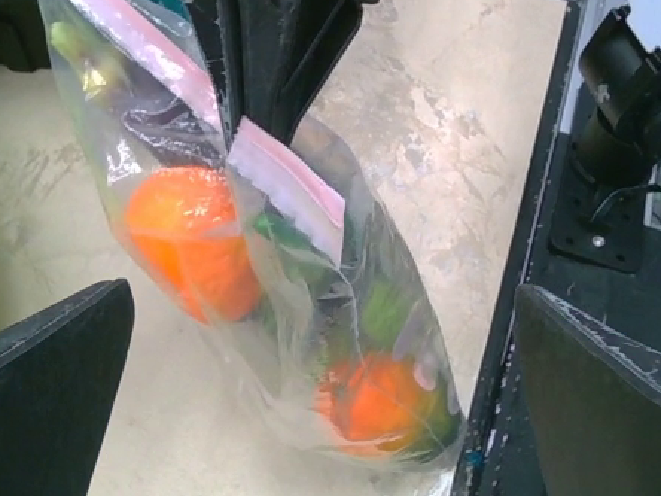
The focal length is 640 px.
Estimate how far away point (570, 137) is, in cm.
57.1
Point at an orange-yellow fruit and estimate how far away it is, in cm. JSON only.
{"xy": [179, 210], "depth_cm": 27.6}
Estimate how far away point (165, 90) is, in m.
0.262
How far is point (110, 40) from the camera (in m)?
0.263
